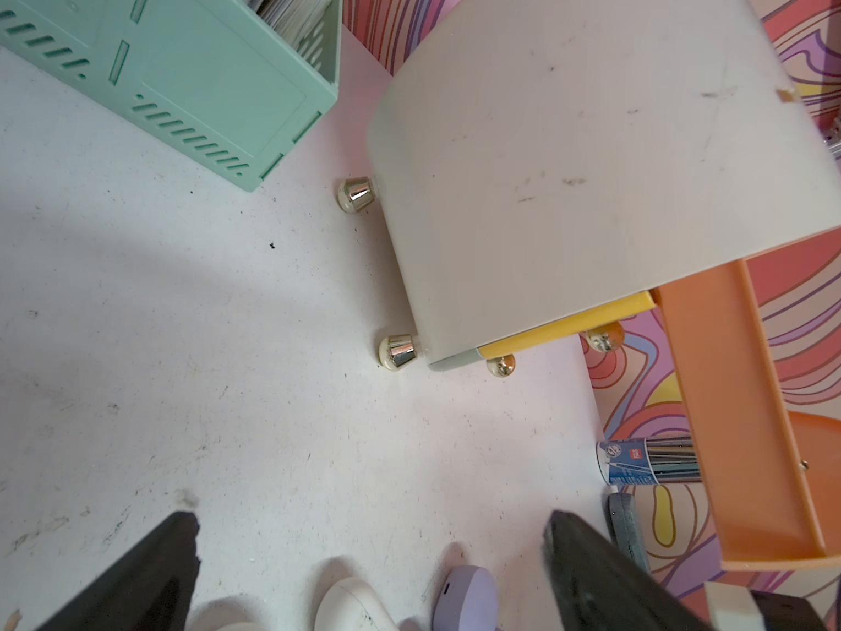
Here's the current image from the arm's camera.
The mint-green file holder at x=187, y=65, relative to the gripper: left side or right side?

left

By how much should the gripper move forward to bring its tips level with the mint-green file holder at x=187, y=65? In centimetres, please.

about 14.0 cm

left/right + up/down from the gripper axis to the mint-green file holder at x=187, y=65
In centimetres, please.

left: 8.5 cm, then up: 11.1 cm

